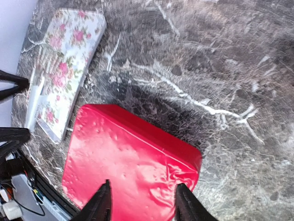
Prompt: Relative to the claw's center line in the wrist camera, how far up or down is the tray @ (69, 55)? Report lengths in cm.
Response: up: 6.4 centimetres

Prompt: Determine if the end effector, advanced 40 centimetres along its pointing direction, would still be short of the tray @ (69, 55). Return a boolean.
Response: false

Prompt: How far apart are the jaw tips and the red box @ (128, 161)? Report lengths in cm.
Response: 9.0 centimetres

